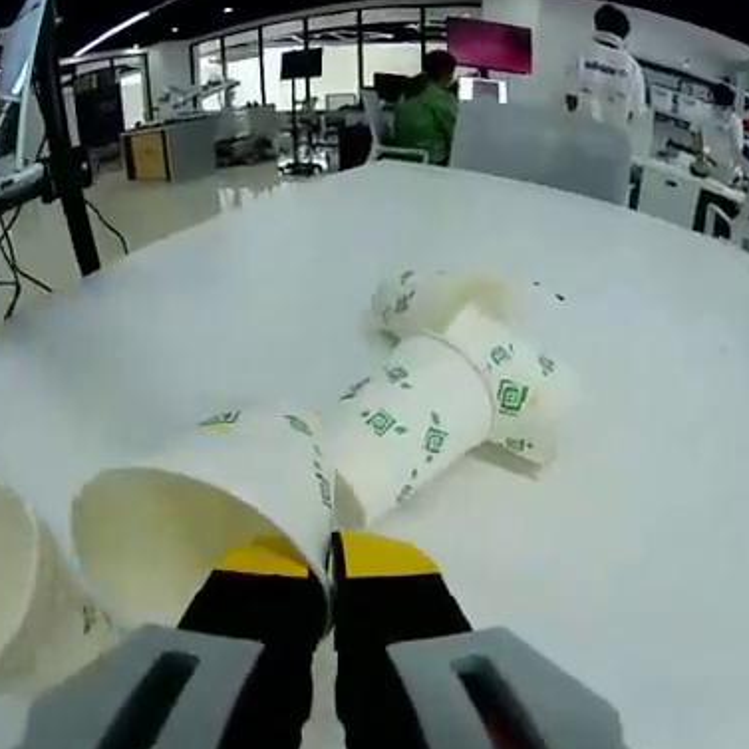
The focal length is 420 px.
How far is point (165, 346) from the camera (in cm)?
33.7
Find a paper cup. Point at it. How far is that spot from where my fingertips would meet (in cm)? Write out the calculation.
Where the fingertips would meet: pixel (358, 499), depth ≈ 12.8 cm
Paper cup: pixel (412, 418), depth ≈ 18.0 cm
Ahead = object depth - fingertip depth = 18.0 - 12.8 = 5.2 cm
Right of the fingertips ≈ 2.8 cm
Down from the fingertips ≈ -1.6 cm
Distance = √(ahead² + right² + down²) = √(5.2² + 2.8² + (-1.6)²) = 6.1 cm
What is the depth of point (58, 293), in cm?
44.3
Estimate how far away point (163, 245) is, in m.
0.55
